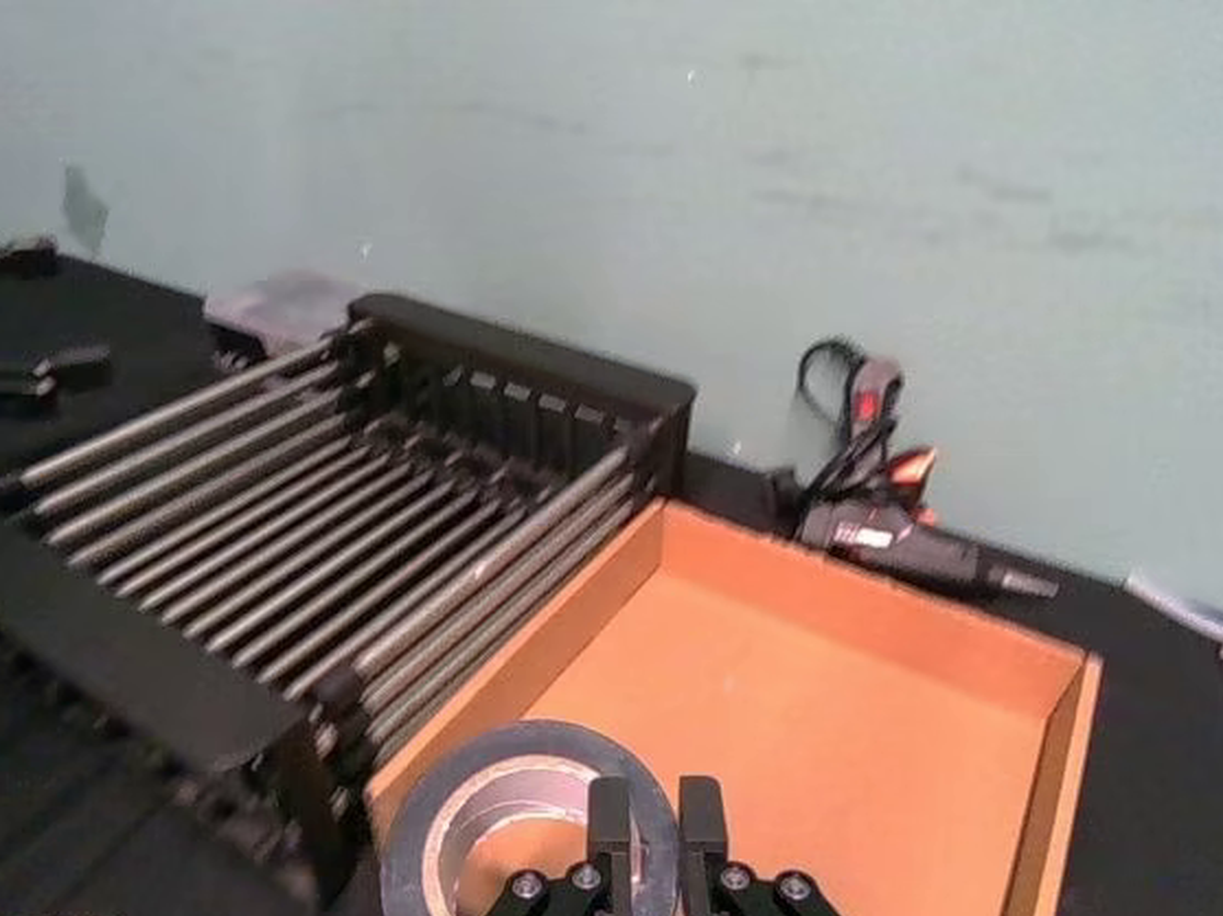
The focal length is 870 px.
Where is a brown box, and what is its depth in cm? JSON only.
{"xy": [893, 735], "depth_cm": 35.2}
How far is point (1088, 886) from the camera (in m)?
0.301
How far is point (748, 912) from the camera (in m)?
0.147
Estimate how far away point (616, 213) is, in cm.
48.6
